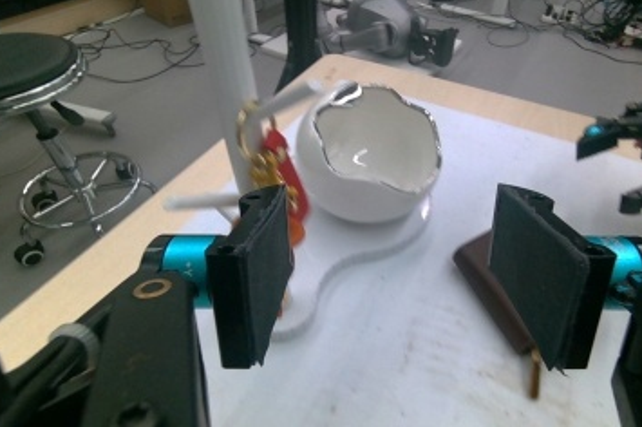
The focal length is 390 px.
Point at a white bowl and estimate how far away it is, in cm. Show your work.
Pixel: (368, 151)
Edges: (297, 152), (440, 152)
Apparent size = 440 - 297 = 143 px
Physical size ≈ 13.3 cm
Depth = focal length * physical size / apparent size = 390 * 13.3 / 143 = 36.3 cm
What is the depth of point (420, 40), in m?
1.840
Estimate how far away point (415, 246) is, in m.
0.376
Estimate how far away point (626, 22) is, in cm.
229.1
